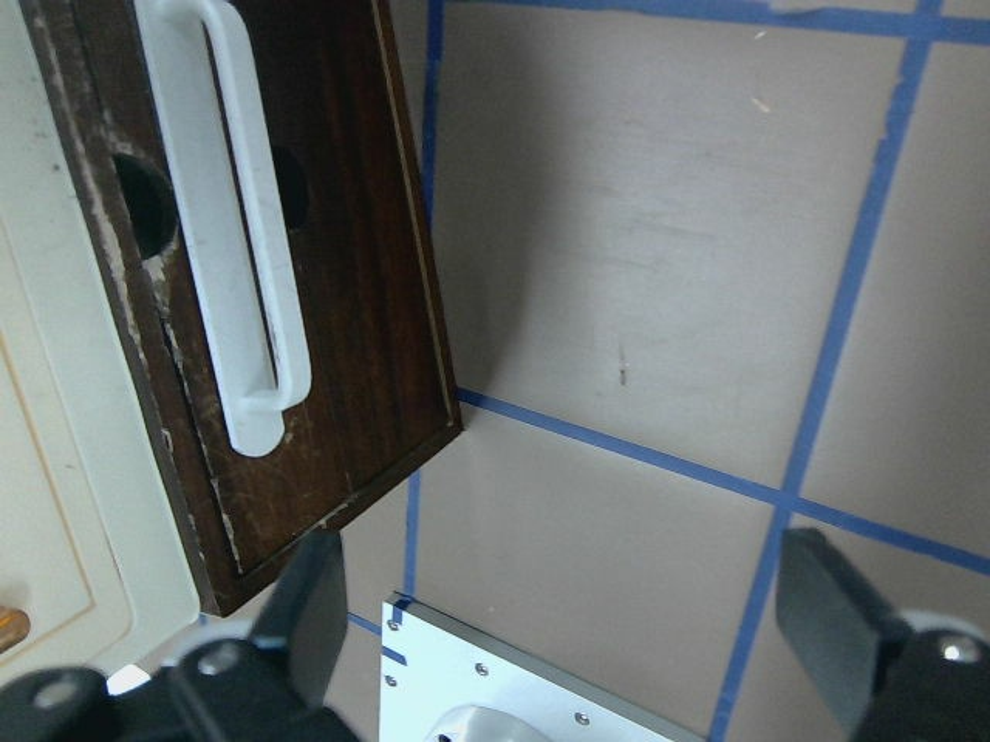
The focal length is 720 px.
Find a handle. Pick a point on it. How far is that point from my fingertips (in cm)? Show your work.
Where the fingertips would meet: at (559, 544), depth ≈ 15.9 cm
Handle: at (259, 382), depth ≈ 31.1 cm
Forward = object depth − fingertip depth = 31.1 − 15.9 = 15.2 cm
Right of the fingertips ≈ -11.8 cm
Down from the fingertips ≈ -3.3 cm
Straight-line distance = √(forward² + right² + down²) = √(15.2² + (-11.8)² + (-3.3)²) = 19.5 cm
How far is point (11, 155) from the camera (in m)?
0.237
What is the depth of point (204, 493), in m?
0.296
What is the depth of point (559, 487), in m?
0.462
